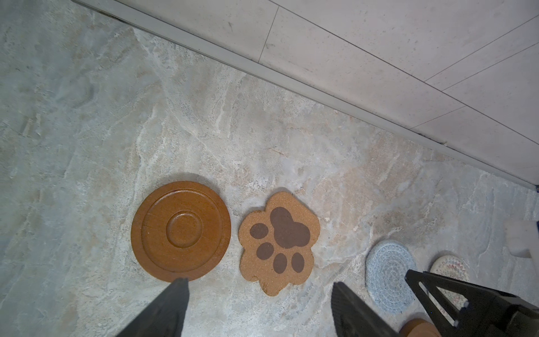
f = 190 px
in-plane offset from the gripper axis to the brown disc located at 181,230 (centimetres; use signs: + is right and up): (-9.7, -6.8)
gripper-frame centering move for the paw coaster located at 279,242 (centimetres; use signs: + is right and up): (2.3, -10.5)
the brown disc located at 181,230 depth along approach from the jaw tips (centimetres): 11.1
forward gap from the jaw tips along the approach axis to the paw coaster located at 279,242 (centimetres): 12.9
